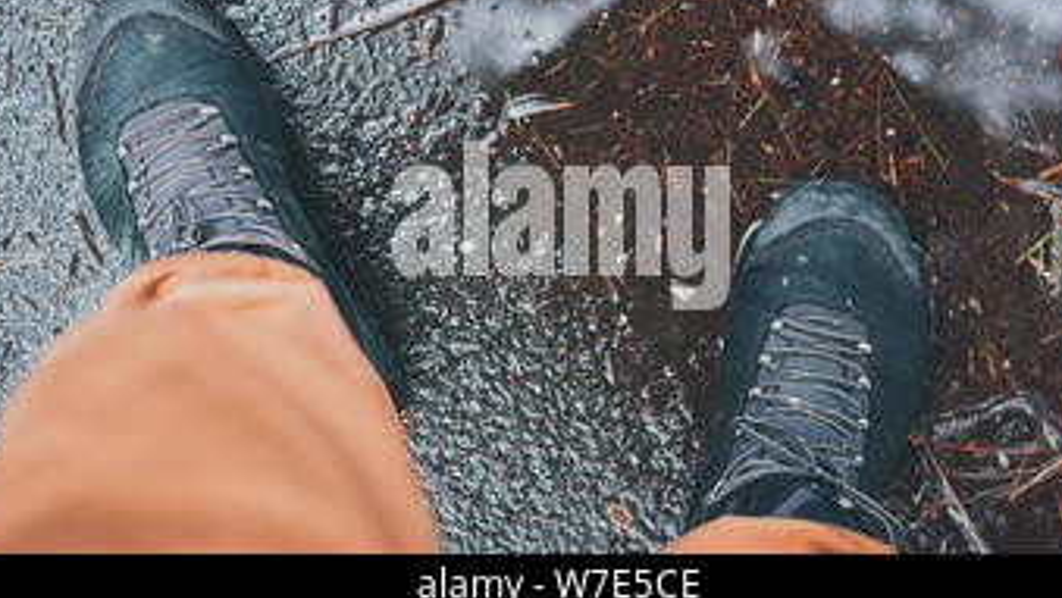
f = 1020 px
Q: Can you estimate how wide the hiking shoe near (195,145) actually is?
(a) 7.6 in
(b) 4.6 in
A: (b) 4.6 in
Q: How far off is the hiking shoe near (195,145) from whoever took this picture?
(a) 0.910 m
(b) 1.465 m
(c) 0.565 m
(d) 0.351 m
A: (c) 0.565 m
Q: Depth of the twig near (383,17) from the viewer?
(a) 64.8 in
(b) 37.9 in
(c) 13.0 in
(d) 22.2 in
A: (d) 22.2 in
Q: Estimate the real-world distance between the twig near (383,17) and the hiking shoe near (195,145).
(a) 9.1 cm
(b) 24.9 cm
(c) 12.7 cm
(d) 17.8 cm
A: (c) 12.7 cm
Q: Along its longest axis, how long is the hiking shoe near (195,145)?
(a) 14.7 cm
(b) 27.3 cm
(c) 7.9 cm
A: (b) 27.3 cm
